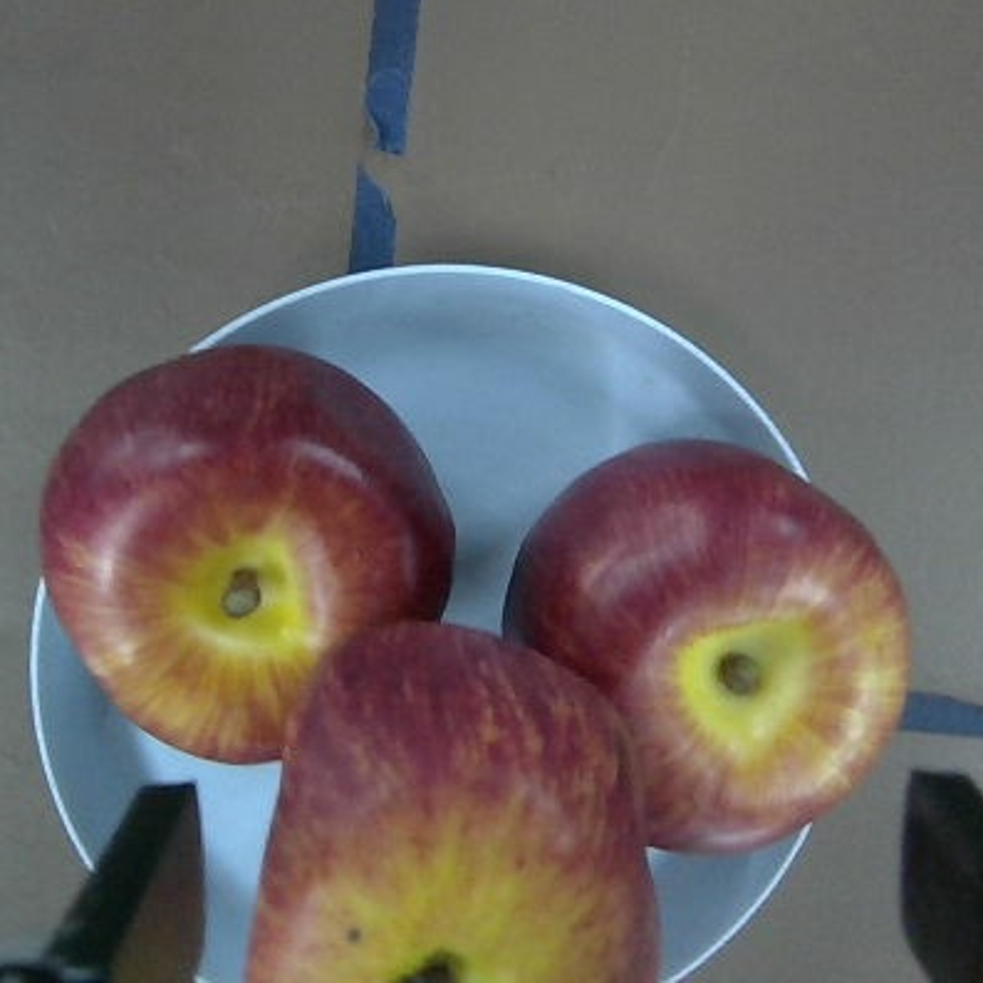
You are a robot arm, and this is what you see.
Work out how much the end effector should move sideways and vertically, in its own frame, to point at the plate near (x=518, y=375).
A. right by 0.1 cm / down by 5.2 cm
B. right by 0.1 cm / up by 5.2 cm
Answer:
B
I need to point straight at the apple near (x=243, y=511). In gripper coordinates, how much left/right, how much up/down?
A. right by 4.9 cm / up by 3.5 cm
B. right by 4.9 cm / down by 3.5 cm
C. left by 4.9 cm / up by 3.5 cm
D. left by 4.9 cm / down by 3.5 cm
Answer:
C
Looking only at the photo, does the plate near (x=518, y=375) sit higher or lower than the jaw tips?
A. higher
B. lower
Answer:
A
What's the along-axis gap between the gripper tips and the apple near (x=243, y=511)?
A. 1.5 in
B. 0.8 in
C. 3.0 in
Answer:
A
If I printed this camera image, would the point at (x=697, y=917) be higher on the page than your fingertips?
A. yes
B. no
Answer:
B
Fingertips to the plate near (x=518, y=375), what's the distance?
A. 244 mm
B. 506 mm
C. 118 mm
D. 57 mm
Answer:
C
